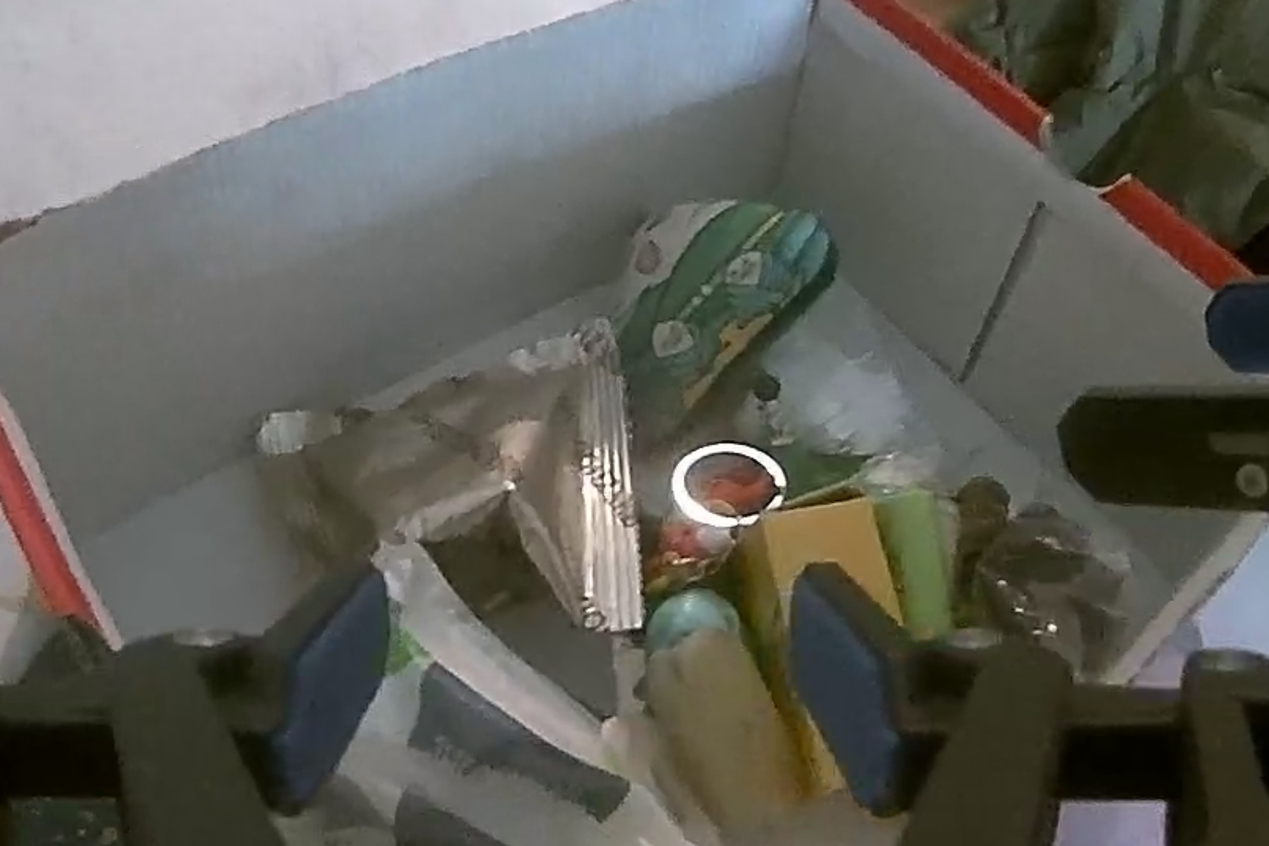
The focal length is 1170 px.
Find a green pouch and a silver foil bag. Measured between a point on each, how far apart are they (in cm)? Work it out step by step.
Green pouch: at (733, 290), depth ≈ 32.3 cm
Silver foil bag: at (496, 469), depth ≈ 28.4 cm
Difference across the image ≈ 7.7 cm
Depth difference = 32.3 - 28.4 = 3.9 cm
Total distance = √(difference across the image² + depth difference²) = √(7.7² + 3.9²) = 8.6 cm
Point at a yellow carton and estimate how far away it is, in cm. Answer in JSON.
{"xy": [821, 532], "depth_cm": 28.1}
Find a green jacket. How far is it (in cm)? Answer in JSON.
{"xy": [1249, 79], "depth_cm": 64.4}
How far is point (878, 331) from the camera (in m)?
0.391
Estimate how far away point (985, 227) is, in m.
0.342
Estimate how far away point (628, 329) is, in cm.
33.7
